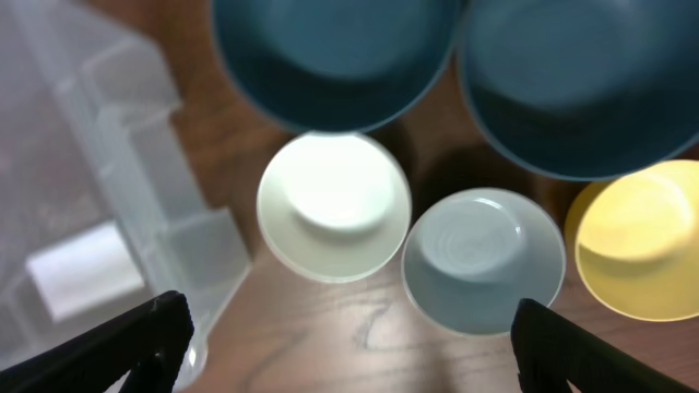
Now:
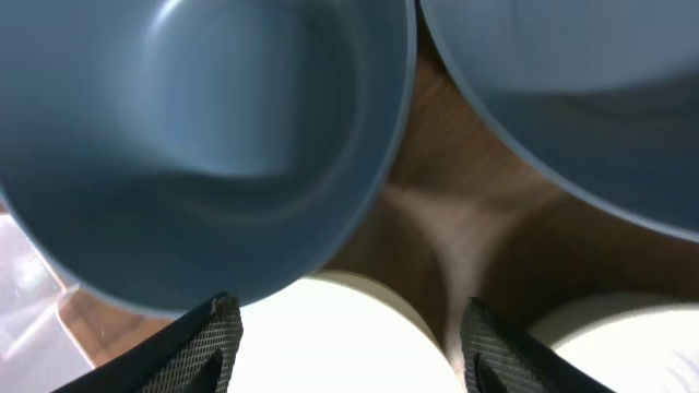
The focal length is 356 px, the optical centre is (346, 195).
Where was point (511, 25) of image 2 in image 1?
[490, 54]
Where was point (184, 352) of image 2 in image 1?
on the gripper
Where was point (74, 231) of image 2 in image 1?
[240, 76]
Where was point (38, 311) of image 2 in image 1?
[152, 116]
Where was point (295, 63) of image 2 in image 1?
[374, 26]
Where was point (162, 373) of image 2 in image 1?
on the gripper
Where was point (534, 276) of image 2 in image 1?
[452, 181]
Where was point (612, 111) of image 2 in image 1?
[515, 114]
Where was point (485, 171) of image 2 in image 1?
[449, 123]
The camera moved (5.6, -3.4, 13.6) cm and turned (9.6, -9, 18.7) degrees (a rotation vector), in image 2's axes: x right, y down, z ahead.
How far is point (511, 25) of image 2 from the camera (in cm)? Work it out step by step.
In image 1: (490, 54)
Lens distortion: small
Without the rotation = (490, 54) rotated by (-9.6, 9, -18.7) degrees = (502, 64)
Shift in y = 64 - 25 = 39 px
Pixels from centre = 64 - 195 = -131 px
Depth = (focal length * move down - pixels from centre * move ahead) / shift = (356 * (-3.4) - (-131) * 13.6) / 39 = (-1210.4 - (-1781.6)) / 39 = 571.2 / 39 = 14.6 cm
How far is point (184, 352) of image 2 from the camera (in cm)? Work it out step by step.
In image 1: it moves with the camera, so can't triangulate
Depth ~ 6.6 cm
